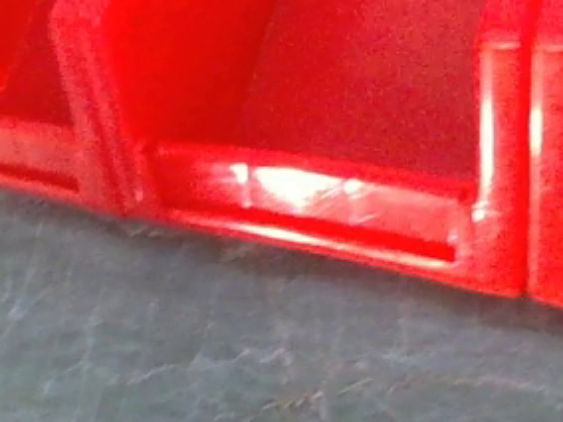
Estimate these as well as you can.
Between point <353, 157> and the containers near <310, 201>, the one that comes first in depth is the containers near <310, 201>.
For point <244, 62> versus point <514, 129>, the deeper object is point <244, 62>.
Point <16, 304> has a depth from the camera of 288 millimetres.
